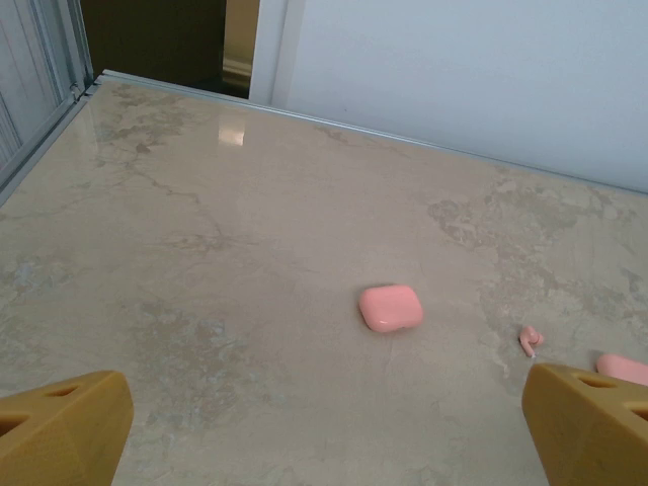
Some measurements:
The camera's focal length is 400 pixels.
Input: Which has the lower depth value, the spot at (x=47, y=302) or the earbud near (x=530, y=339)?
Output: spot at (x=47, y=302)
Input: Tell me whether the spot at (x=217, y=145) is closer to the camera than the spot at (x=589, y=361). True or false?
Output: False
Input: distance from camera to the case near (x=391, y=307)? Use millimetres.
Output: 371
